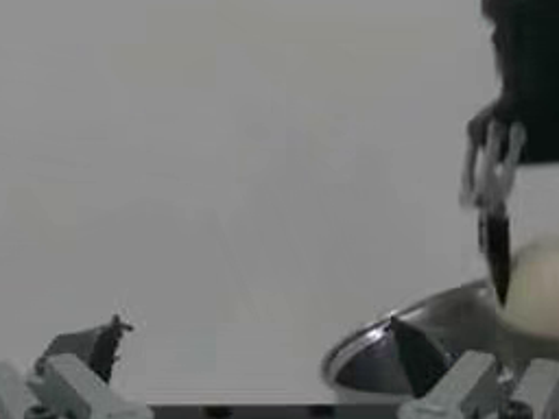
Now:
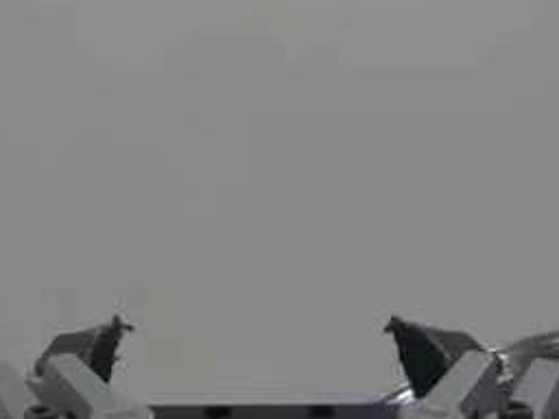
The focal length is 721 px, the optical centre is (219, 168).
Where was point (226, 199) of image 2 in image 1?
[214, 142]
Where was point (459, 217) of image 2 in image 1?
[440, 161]
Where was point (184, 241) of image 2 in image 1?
[173, 182]
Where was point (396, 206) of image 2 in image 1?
[379, 150]
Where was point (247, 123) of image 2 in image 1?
[235, 67]
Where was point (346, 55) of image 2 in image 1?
[332, 1]
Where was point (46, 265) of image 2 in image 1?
[38, 205]
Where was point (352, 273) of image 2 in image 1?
[336, 215]
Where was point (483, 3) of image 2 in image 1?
out of view
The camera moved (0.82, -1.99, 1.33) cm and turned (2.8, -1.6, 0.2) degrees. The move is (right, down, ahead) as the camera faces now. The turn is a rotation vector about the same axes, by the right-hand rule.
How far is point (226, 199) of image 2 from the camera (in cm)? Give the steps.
Match in image 1: (214, 142)
Lens distortion: small
Corrected for the turn = (214, 142) rotated by (-2.8, 1.6, -0.2) degrees = (234, 177)
Disparity in y = 177 - 199 = -22 px
Pixels from centre = 177 - 168 = 9 px
Depth = (focal length * move down - pixels from centre * move ahead) / disparity = (721 * (-1.99) - 9 * 1.33) / (-22) = (-1434.79 - 11.97) / (-22) = -1446.76 / (-22) = 65.8 cm
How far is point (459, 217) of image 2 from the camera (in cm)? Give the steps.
Match in image 1: (440, 161)
Lens distortion: small
Corrected for the turn = (440, 161) rotated by (-2.8, 1.6, -0.2) degrees = (462, 196)
Disparity in y = 196 - 217 = -21 px
Pixels from centre = 196 - 168 = 28 px
Depth = (focal length * move down - pixels from centre * move ahead) / disparity = (721 * (-1.99) - 28 * 1.33) / (-21) = (-1434.79 - 37.24) / (-21) = -1472.03 / (-21) = 70.1 cm
